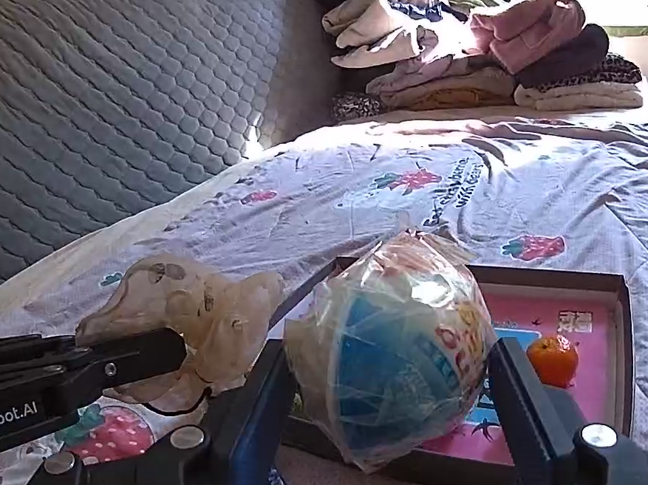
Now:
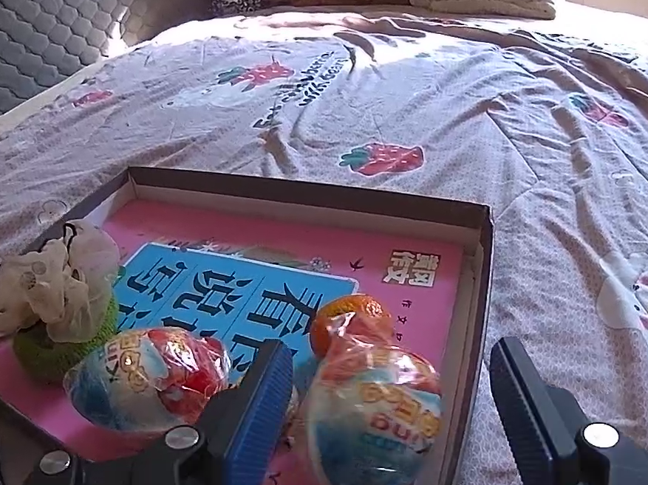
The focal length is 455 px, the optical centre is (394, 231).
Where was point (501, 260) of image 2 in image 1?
[633, 312]
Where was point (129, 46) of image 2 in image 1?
[266, 148]
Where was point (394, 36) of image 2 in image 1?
[515, 140]
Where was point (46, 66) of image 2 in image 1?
[194, 164]
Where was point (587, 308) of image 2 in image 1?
out of view
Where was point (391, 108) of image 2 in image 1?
[531, 206]
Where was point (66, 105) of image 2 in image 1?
[231, 201]
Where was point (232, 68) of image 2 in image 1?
[384, 174]
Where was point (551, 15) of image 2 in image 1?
[639, 102]
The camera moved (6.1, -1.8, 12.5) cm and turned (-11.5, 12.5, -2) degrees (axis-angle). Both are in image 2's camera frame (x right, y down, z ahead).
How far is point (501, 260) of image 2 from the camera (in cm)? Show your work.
Same point in image 1: (633, 312)
Lens distortion: too large to triangulate
Depth by eye ≈ 28.7 cm
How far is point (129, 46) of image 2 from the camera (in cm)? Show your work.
Same point in image 1: (266, 148)
Lens distortion: too large to triangulate
Depth by eye ≈ 91.8 cm
